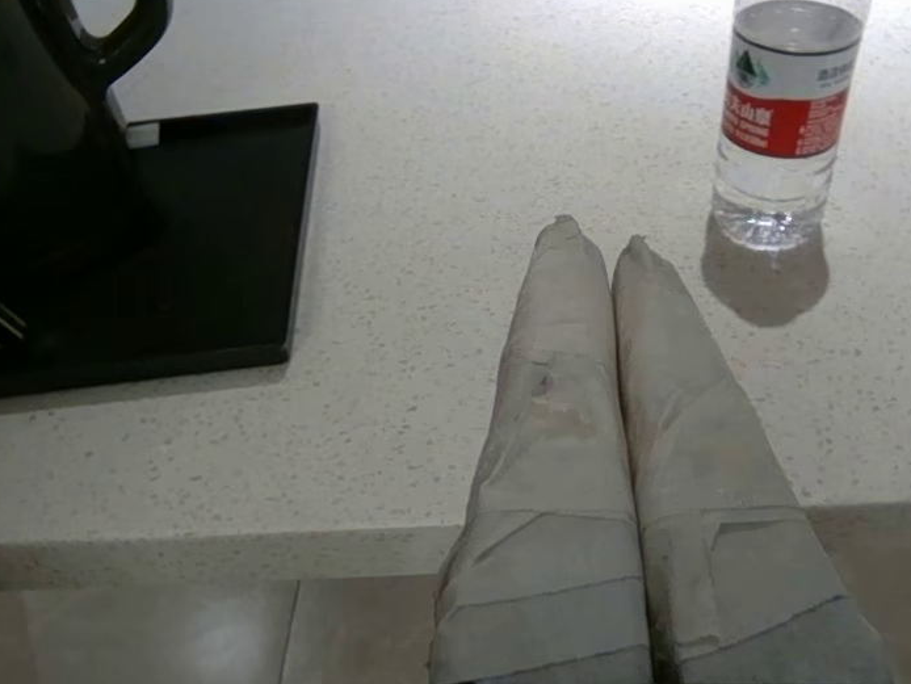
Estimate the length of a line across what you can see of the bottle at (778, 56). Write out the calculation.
Physical span: about 5.9 cm
Edge pixels: (729, 51), (855, 65)
Span in the image = sqrt((855 - 729)^2 + (65 - 51)^2) = 127 px
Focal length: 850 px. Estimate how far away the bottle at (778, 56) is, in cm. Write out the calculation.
Depth = focal length * physical span / span in the image = 850 * 5.9 / 127 = 39.5 cm
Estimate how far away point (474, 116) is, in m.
0.579
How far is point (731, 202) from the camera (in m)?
0.454
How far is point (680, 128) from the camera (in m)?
0.554
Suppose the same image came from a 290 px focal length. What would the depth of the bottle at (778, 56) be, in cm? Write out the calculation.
Depth = focal length * physical span / span in the image = 290 * 5.9 / 127 = 13.5 cm
